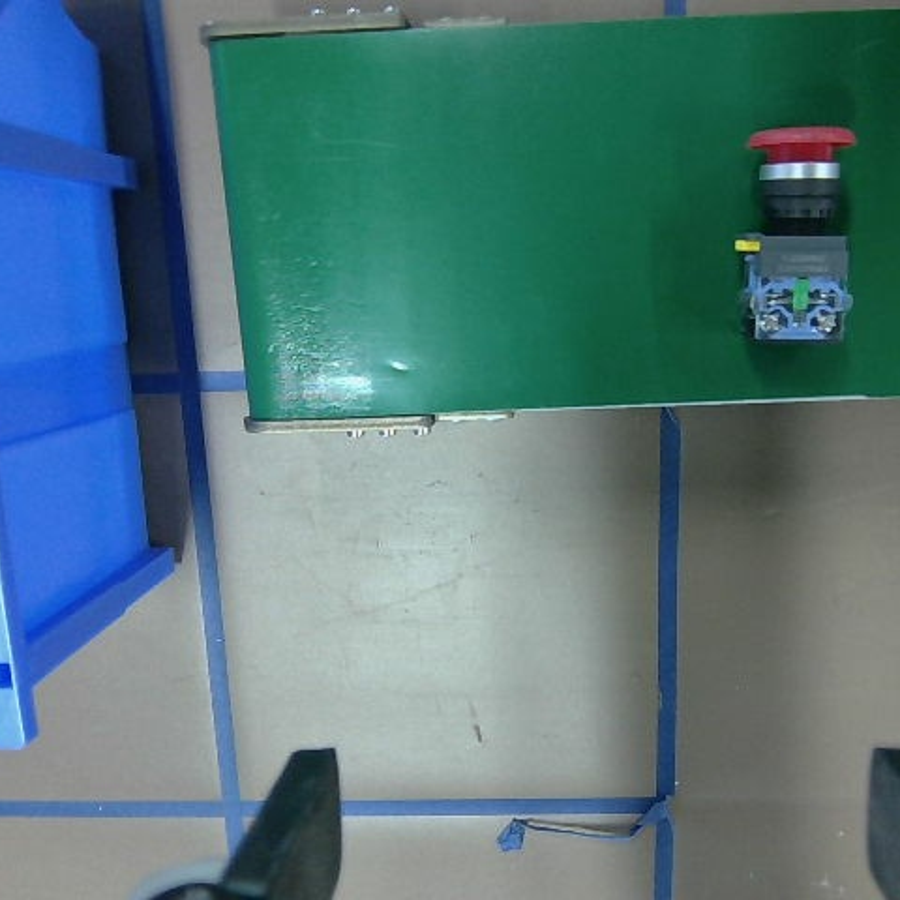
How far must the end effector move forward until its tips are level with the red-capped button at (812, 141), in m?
About 0.19m
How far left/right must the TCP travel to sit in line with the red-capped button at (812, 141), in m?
0.09m to the right
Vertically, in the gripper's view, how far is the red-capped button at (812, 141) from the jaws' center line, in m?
0.16m up
